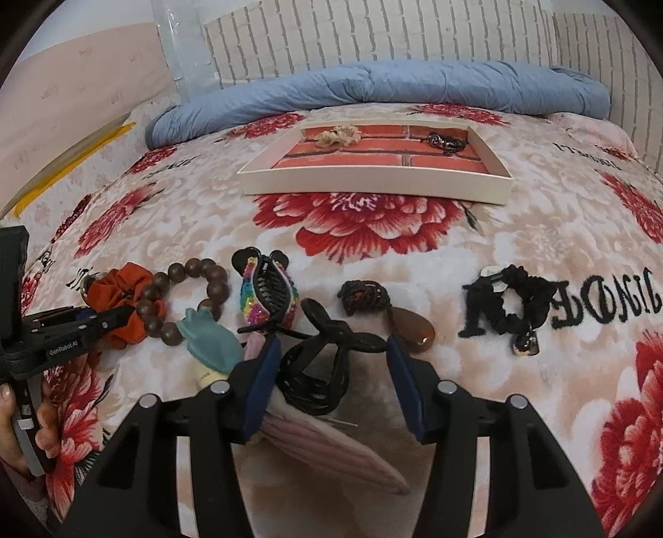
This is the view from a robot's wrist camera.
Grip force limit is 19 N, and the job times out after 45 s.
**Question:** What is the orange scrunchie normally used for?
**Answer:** It is used for tying back hair.

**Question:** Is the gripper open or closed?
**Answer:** It is open.

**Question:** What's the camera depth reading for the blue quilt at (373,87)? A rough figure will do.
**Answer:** 648 mm

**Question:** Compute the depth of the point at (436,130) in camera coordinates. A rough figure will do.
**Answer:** 386 mm

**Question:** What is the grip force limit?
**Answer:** The grip force limit is 19 N.

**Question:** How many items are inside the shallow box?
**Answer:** Two items.

